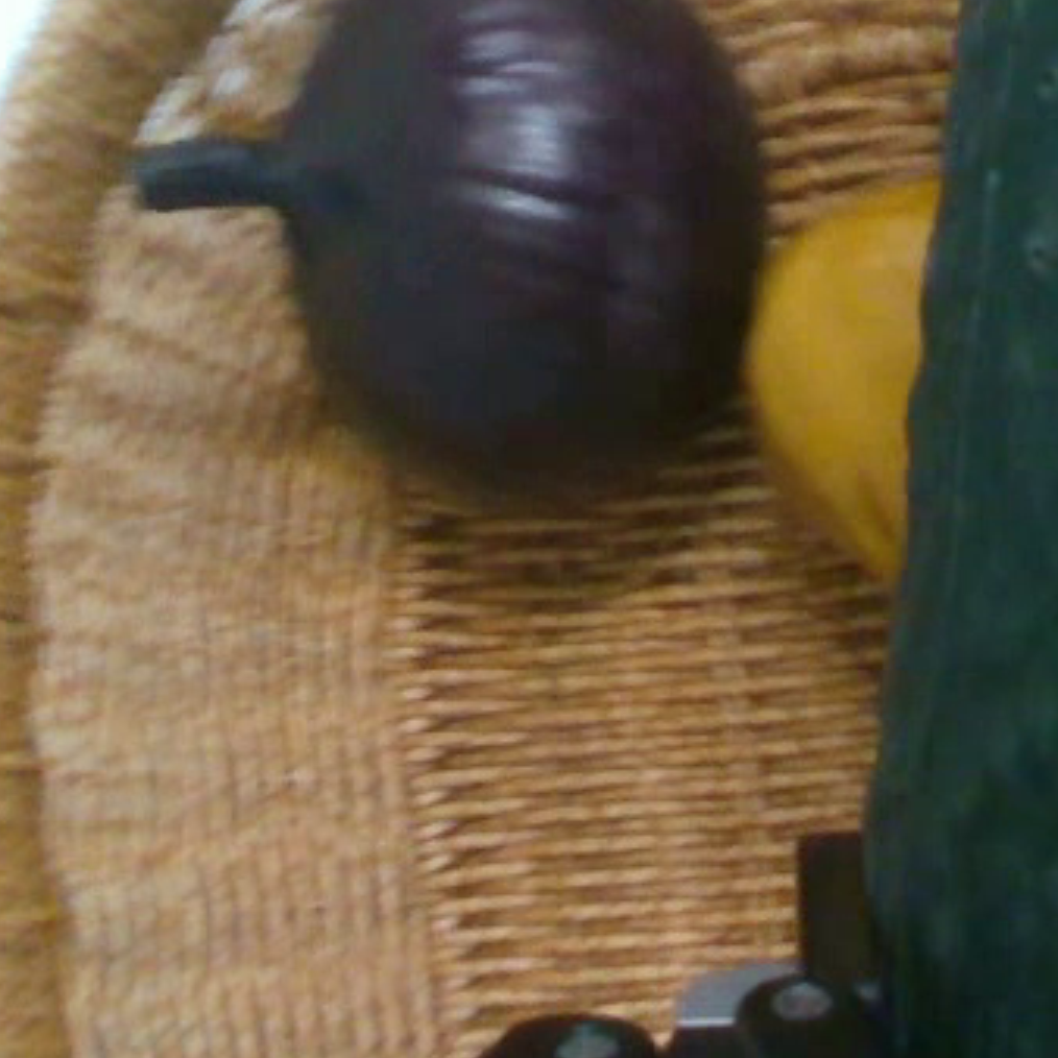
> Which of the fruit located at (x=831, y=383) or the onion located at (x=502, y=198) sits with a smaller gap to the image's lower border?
the fruit
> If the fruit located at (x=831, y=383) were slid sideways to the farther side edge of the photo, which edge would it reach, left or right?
left
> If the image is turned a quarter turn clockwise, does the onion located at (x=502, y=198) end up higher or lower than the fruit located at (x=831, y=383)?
higher
